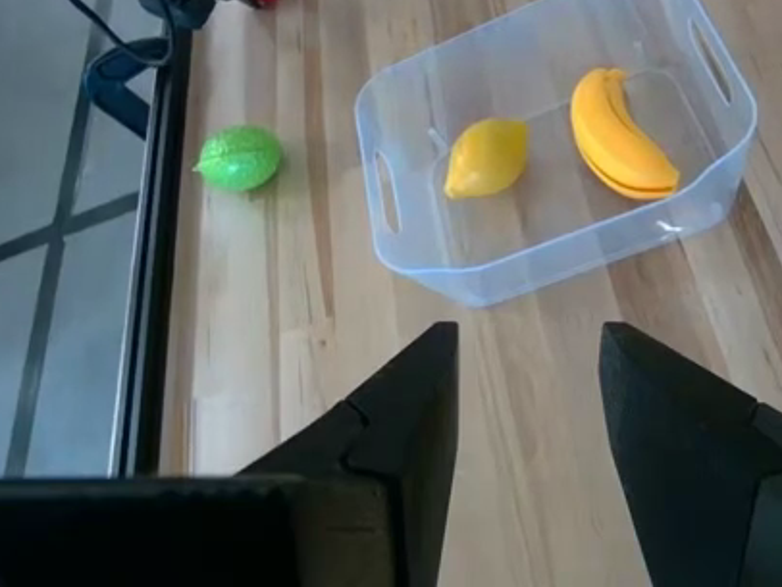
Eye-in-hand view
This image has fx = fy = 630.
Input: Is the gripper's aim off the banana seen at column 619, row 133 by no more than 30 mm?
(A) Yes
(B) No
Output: (B) No
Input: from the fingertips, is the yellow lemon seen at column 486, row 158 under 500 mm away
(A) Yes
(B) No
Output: (A) Yes
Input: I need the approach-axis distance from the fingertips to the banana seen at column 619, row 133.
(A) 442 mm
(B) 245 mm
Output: (B) 245 mm
